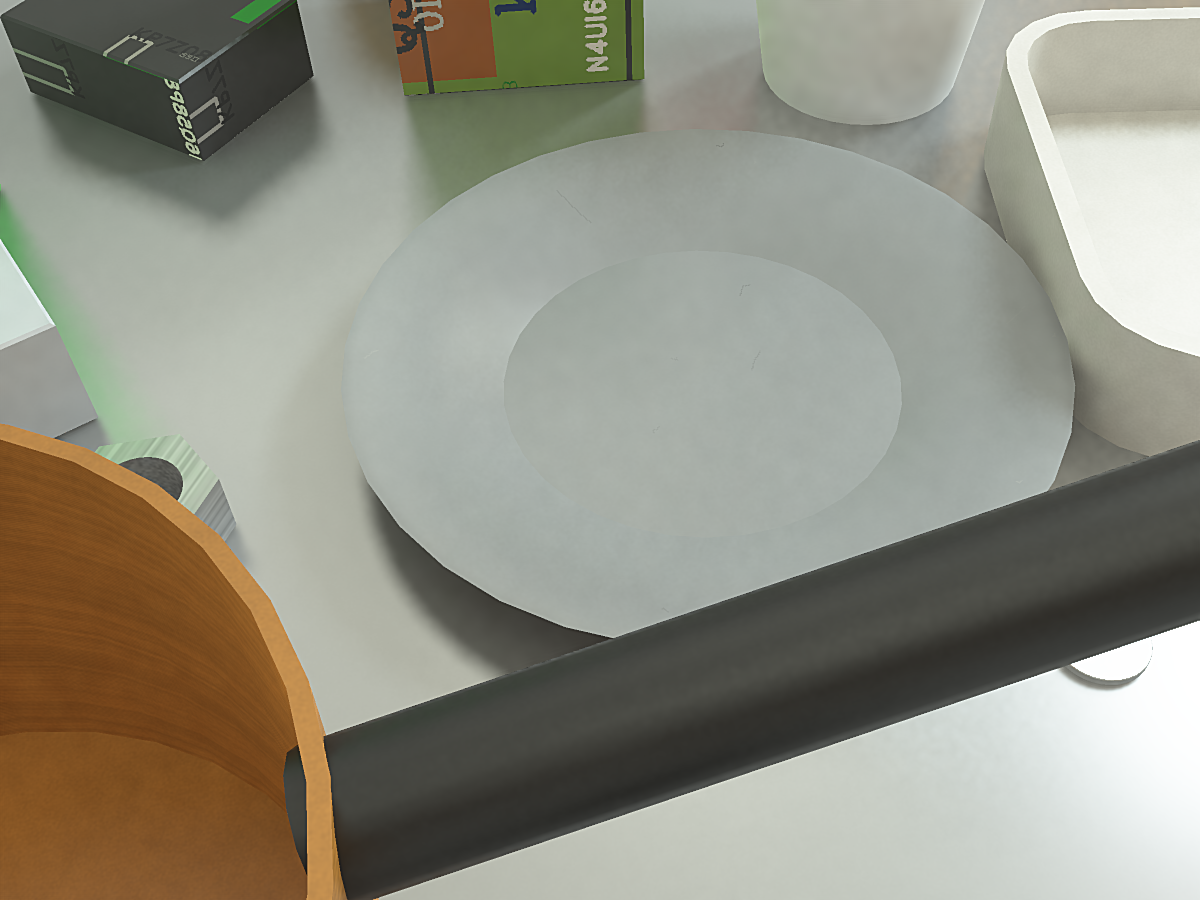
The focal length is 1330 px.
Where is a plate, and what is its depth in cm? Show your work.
Position in the image: (697, 373)
Endpoints: (362, 469), (1012, 249)
Apparent size = sqrt((1012 - 362)^2 + (469 - 249)^2) = 686 px
True size ≈ 17.5 cm
Distance = focal length * true size / apparent size = 1330 * 17.5 / 686 = 33.9 cm
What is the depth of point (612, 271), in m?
0.364
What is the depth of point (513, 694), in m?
0.168
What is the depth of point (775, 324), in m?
0.348
